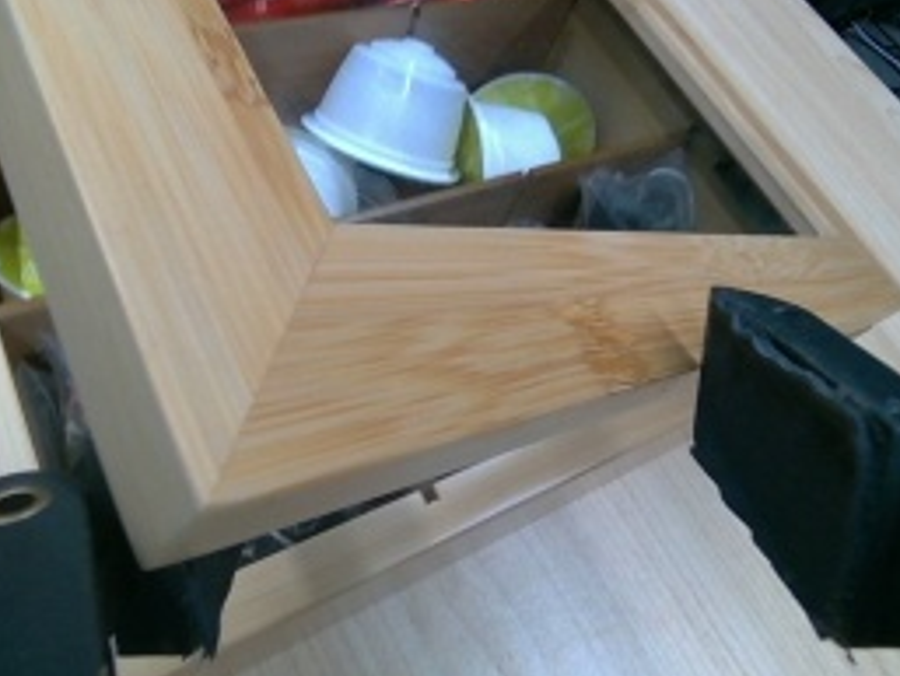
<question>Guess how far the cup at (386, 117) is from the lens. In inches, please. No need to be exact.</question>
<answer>9in.</answer>
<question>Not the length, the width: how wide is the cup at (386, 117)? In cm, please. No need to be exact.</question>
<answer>Around 4cm, I'd say.</answer>
